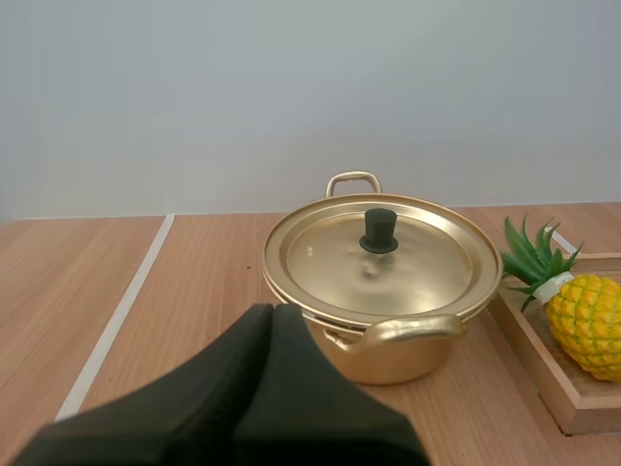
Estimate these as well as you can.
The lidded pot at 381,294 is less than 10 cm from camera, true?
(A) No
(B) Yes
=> (A)
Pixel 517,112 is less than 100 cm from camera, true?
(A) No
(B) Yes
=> (B)
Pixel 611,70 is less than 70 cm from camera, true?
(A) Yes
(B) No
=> (A)
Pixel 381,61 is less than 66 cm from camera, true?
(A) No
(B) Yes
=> (B)
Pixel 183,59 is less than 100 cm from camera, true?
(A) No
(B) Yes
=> (B)
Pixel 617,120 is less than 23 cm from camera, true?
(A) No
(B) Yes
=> (A)
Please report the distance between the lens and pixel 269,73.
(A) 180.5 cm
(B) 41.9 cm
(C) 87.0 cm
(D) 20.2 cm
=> (B)
